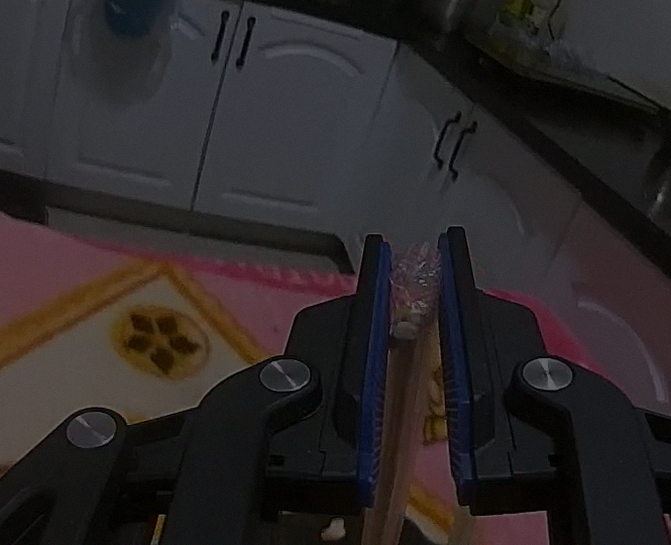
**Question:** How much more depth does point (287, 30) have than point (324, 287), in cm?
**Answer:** 71.8

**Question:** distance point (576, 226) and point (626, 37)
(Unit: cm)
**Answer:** 92.5

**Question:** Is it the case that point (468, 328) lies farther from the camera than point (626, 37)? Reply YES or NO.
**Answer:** NO

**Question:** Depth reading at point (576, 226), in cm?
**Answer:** 84.8

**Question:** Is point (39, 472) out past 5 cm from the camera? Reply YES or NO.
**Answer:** YES

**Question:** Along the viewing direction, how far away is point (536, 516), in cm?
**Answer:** 48.7

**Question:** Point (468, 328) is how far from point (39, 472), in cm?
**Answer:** 6.4

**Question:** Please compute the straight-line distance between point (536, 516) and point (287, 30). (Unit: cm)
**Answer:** 125.5

